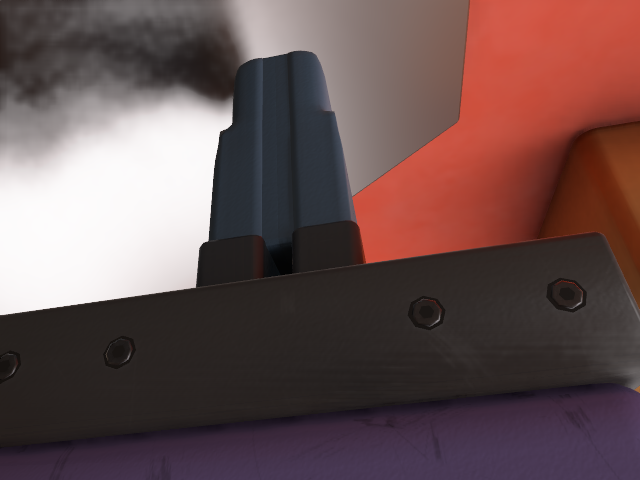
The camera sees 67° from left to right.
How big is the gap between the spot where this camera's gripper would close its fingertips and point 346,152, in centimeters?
6.1

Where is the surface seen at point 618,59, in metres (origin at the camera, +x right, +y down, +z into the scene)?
(0.163, -0.098, 0.263)

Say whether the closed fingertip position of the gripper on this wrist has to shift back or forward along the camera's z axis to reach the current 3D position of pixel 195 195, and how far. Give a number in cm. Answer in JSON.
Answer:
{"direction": "forward", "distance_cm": 2.6}

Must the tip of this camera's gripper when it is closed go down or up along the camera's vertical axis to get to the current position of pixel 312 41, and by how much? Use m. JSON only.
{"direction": "up", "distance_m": 0.025}

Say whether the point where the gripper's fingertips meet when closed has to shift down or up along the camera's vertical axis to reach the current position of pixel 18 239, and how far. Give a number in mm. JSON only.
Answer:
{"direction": "down", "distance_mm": 33}

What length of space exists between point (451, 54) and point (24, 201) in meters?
0.153

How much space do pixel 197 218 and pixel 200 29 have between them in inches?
2.43

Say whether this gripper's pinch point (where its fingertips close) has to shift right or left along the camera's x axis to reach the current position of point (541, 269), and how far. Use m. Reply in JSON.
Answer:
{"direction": "right", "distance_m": 0.037}

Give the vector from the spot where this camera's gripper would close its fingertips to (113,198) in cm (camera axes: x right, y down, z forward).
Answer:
(-5.1, 2.1, 0.8)

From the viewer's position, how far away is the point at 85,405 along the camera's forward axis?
0.213 ft

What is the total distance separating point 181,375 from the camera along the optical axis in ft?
0.213

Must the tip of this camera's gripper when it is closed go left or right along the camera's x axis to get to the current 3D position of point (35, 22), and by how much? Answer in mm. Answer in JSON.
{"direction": "left", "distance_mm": 50}

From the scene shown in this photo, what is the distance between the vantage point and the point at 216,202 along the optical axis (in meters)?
0.089

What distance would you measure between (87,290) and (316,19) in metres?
0.107

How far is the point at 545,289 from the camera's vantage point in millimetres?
63

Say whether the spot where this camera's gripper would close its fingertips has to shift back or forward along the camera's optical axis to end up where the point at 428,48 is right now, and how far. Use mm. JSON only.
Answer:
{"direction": "forward", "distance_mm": 48}

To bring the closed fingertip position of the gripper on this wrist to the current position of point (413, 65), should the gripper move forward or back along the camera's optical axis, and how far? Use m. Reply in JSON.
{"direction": "forward", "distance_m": 0.049}

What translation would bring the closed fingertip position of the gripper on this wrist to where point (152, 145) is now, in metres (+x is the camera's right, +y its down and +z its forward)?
(-0.039, 0.007, 0.005)

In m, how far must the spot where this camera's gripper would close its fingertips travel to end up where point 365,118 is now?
0.058

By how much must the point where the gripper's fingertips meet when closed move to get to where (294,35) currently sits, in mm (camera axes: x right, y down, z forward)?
(0, -25, 9)
